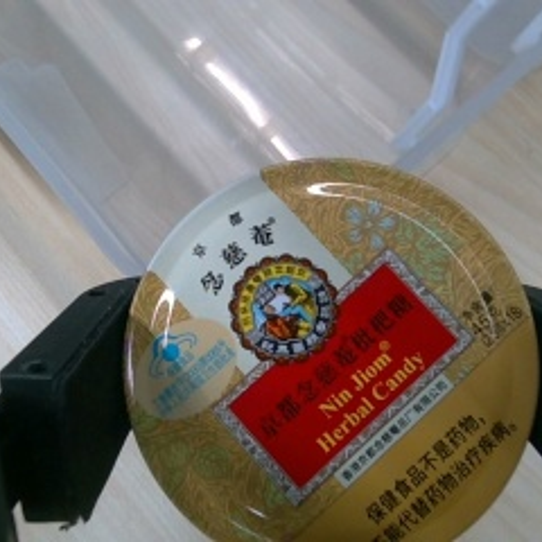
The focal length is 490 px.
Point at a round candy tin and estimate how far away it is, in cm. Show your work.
Position in the image: (333, 366)
Edges: (127, 350), (536, 350)
Span in pixels = 536 - 127 = 409 px
Real span ≈ 5.9 cm
Distance = focal length × real span / span in pixels = 490 × 5.9 / 409 = 7.1 cm
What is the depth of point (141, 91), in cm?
25.3
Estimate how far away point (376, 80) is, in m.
0.259
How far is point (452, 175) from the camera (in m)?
0.249
